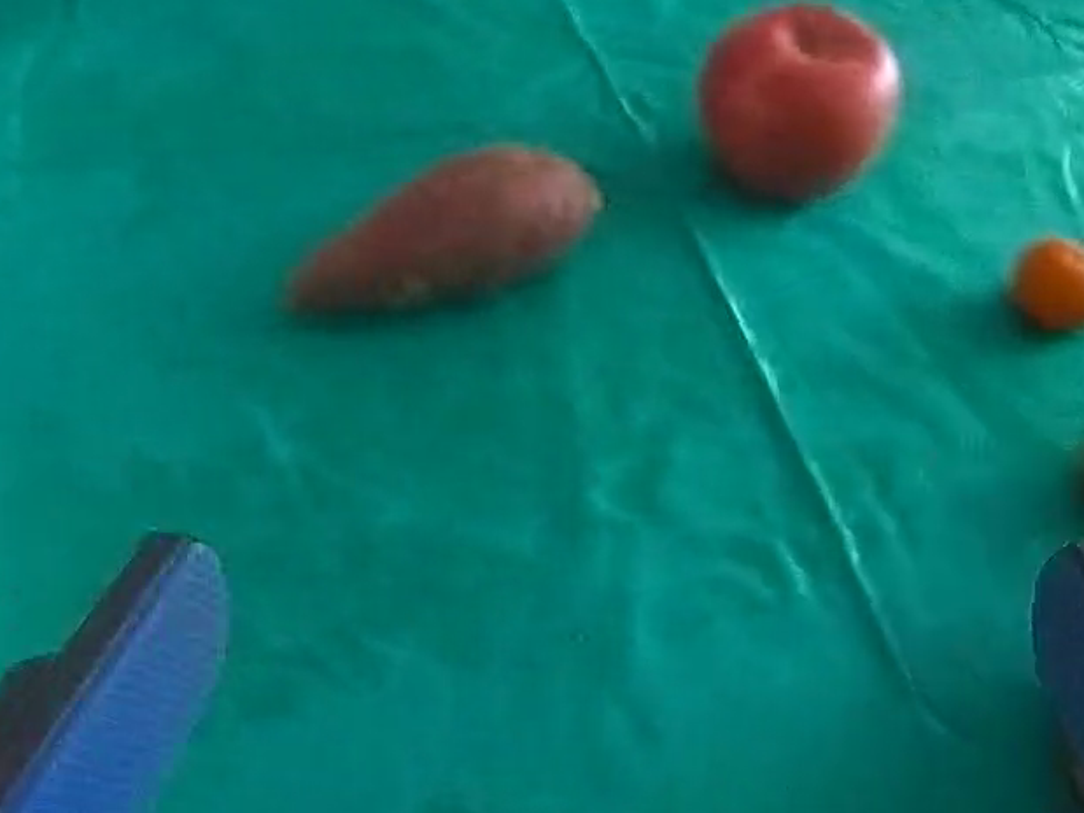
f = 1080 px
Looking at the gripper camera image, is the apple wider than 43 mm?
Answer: yes
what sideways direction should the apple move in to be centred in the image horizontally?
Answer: left
